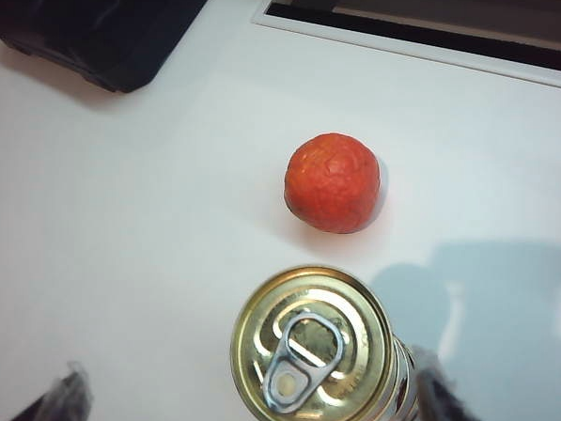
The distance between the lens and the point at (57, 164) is 0.537 m.
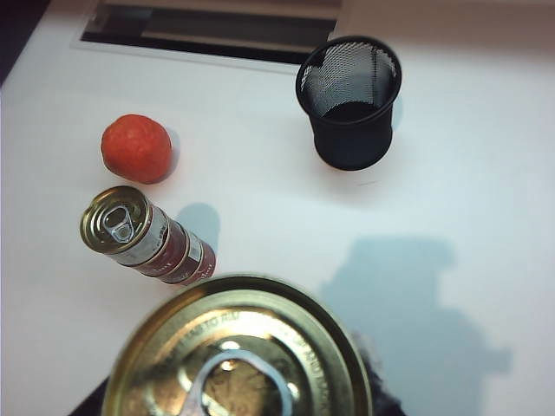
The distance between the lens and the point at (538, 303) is 0.340 m.
